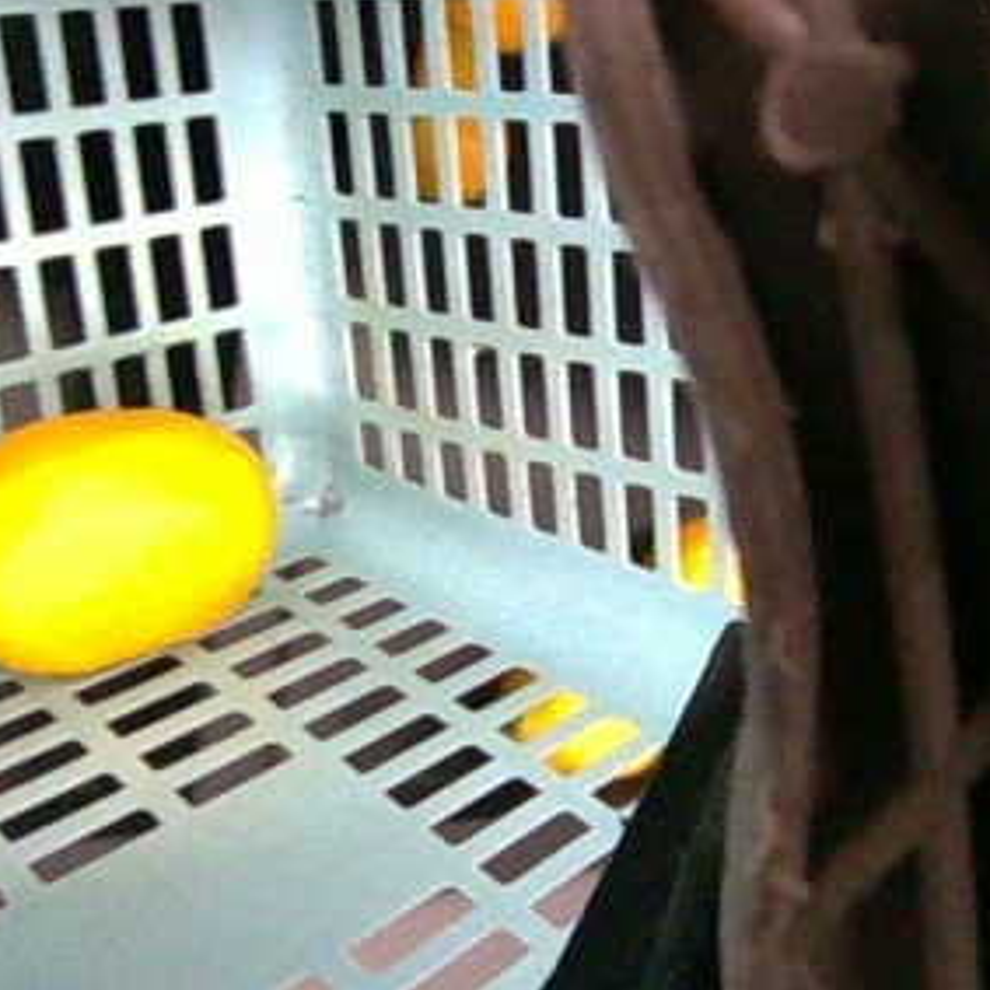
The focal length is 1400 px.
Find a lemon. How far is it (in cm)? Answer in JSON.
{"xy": [92, 540], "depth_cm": 29.5}
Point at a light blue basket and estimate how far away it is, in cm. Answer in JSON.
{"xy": [22, 124], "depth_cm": 30.6}
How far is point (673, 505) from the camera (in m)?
0.31
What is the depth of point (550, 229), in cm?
30.4
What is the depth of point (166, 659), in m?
0.32
